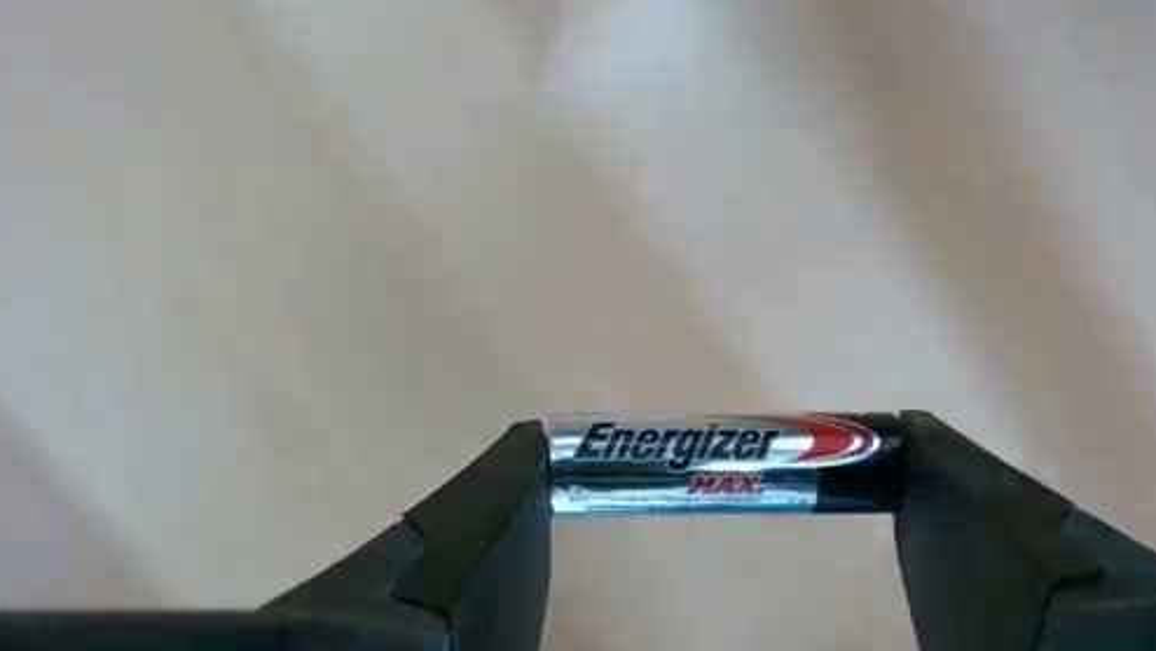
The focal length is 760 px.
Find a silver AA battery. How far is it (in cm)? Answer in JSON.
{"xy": [635, 464], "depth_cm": 9.7}
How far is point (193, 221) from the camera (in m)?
0.153
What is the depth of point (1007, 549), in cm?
6.8
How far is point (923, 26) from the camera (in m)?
0.161
